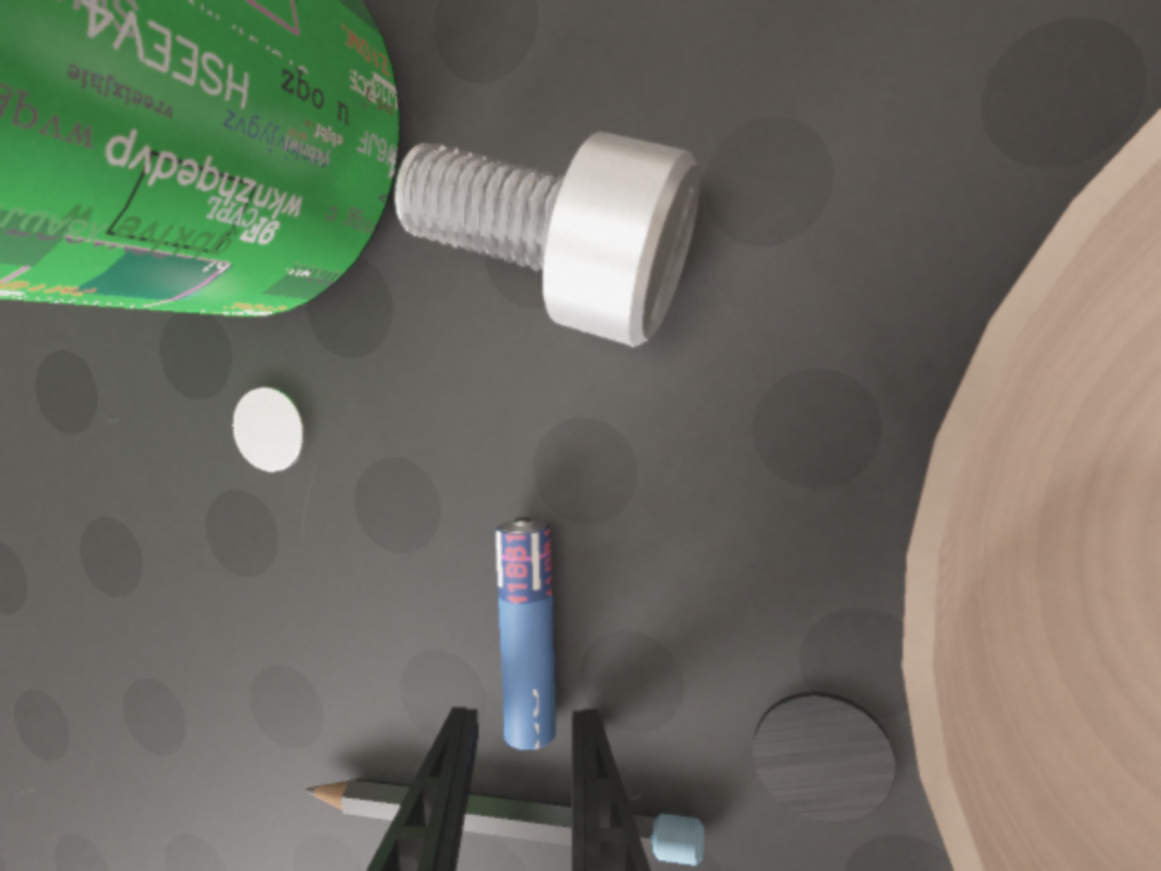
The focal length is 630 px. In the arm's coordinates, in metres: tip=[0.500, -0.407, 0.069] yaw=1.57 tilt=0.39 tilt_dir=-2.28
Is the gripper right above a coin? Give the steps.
Coin: pixel (271, 429)
Where the gripper would land: (534, 707)
Error right in the picture: about -0.063 m
Error up in the picture: about 0.056 m
Picture right, in the arm's axes = (cos(yaw), sin(yaw)) = (cos(1.57), sin(1.57)) = (0.001, 1.000)
Picture up, in the arm's axes = (-sin(yaw), cos(yaw)) = (-1.000, 0.001)
Move = error right * picture right + error up * picture up = -0.063 * (0.001, 1.000) + 0.056 * (-1.000, 0.001) = (-0.056, -0.063) m
Target = tip + move = (0.500, -0.407) + (-0.056, -0.063) = (0.444, -0.470) m
Length of the move = sqrt((-0.056)^2 + (-0.063)^2) = 0.084 m
Lined up (within 0.02 m)? 0.084 >= 0.02, so no
